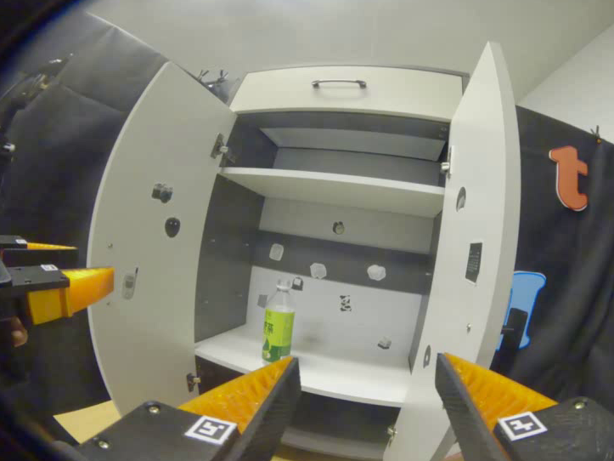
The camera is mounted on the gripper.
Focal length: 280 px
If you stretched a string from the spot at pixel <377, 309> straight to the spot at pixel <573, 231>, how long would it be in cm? I'd say 75.4 cm.
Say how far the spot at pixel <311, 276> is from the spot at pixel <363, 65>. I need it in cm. I get 66.4 cm.
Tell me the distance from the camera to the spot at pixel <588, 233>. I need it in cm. The depth is 56.5 cm.
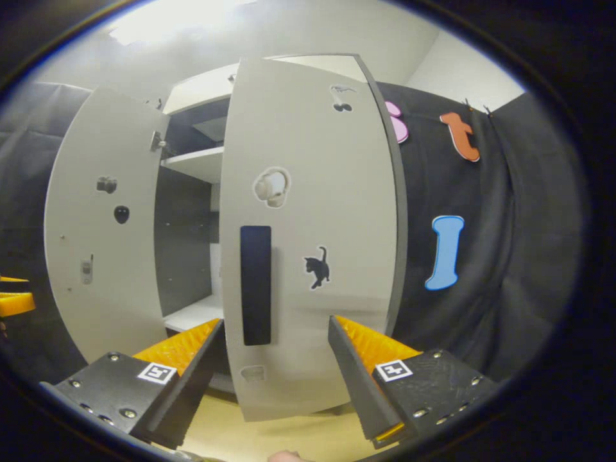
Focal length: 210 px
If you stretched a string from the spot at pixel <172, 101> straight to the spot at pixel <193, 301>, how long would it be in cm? I'd say 69.5 cm.
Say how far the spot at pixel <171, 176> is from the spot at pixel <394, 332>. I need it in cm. I get 99.7 cm.
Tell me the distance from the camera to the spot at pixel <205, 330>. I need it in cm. The depth is 11.4 cm.
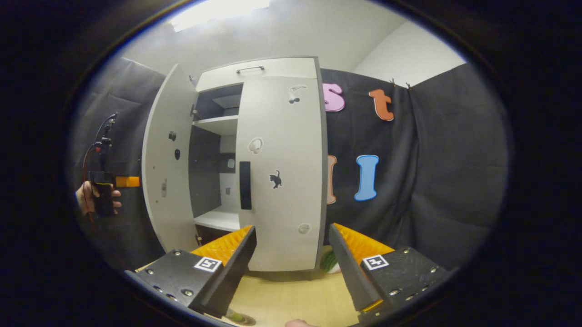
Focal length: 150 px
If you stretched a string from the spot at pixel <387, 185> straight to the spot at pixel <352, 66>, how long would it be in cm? I'd say 218.7 cm.
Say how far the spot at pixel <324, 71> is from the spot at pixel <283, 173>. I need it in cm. I get 86.9 cm.
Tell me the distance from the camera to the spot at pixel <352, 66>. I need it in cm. The depth is 166.4 cm.
